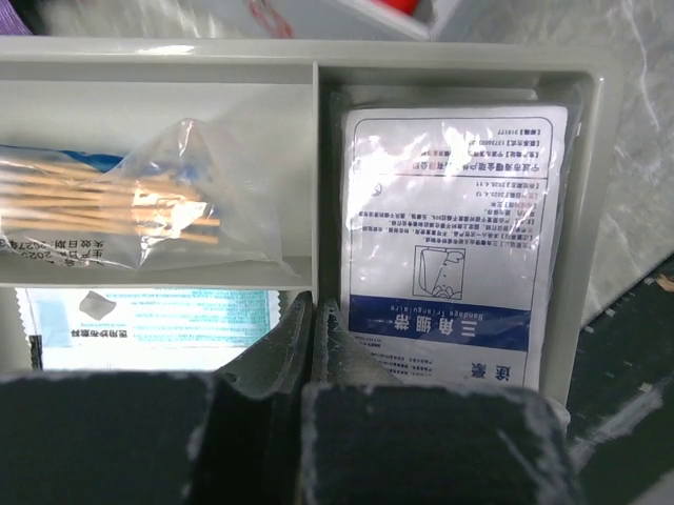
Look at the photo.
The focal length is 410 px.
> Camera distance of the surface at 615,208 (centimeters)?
32.0 centimeters
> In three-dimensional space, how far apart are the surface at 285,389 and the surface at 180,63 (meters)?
0.109 meters
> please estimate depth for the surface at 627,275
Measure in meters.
0.316 meters
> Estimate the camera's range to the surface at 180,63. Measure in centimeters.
12.7 centimeters
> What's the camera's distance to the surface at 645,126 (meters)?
0.322 meters
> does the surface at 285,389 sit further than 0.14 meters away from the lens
no
